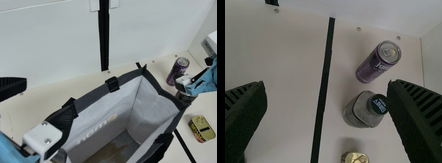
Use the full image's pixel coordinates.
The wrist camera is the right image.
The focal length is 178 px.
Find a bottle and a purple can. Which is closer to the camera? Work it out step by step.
Bottle: pixel (364, 110), depth: about 34.0 cm
Purple can: pixel (375, 63), depth: about 39.6 cm
Compare the depths: 34.0 < 39.6
Closer to the camera: bottle
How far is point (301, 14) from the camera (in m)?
0.538
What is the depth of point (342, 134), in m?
0.449
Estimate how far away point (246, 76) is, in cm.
44.1
